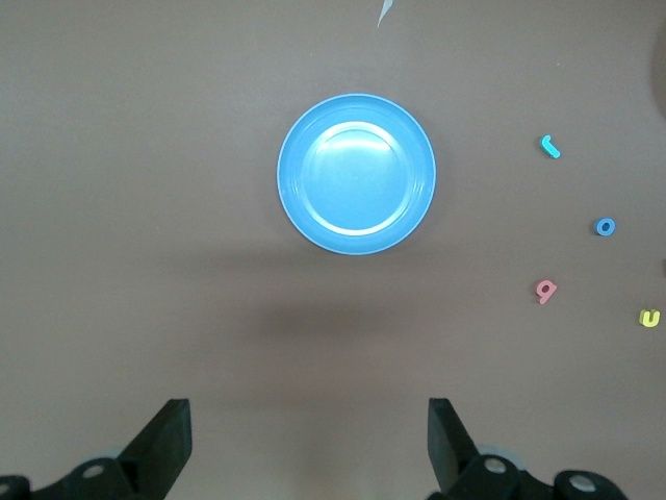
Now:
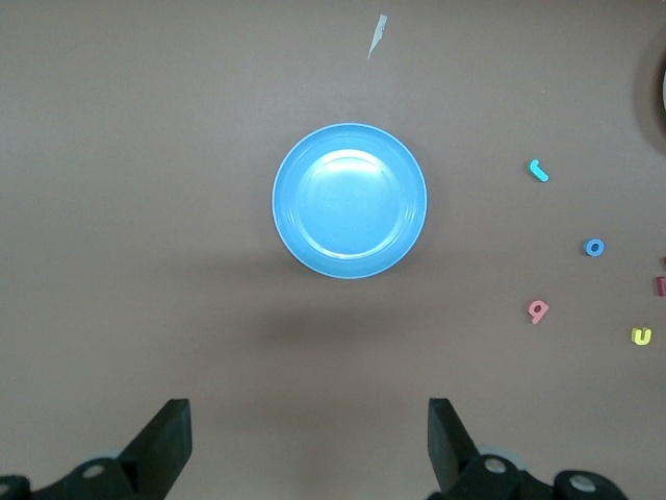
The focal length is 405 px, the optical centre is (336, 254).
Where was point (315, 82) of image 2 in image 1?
[323, 51]
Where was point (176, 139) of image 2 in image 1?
[179, 108]
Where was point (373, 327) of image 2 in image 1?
[378, 305]
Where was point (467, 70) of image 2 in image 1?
[480, 40]
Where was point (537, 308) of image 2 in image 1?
[545, 288]
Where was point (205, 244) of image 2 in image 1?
[208, 218]
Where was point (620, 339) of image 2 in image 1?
[628, 320]
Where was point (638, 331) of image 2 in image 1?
[647, 313]
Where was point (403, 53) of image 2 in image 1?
[413, 22]
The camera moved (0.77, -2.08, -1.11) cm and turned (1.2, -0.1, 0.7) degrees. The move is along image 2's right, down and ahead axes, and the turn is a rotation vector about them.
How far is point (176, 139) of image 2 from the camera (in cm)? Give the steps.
Match in image 1: (179, 108)
Lens distortion: small
With the camera's turn undone = (179, 108) rotated by (-1.2, 0.1, -0.7) degrees = (179, 120)
Parallax in y = 120 - 139 = -19 px
Pixels from centre = 120 - 254 = -134 px
Depth = (focal length · move down - pixels from centre · move ahead) / parallax = (405 · (-2.08) - (-134) · (-1.11)) / (-19) = (-842.4 - 148.74) / (-19) = -991.14 / (-19) = 52.2 cm
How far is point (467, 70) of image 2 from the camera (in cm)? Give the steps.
Match in image 1: (480, 40)
Lens distortion: small
With the camera's turn undone = (480, 40) rotated by (-1.2, 0.1, -0.7) degrees = (477, 49)
Parallax in y = 49 - 70 = -21 px
Pixels from centre = 49 - 254 = -205 px
Depth = (focal length · move down - pixels from centre · move ahead) / parallax = (405 · (-2.08) - (-205) · (-1.11)) / (-21) = (-842.4 - 227.55) / (-21) = -1069.95 / (-21) = 51.0 cm
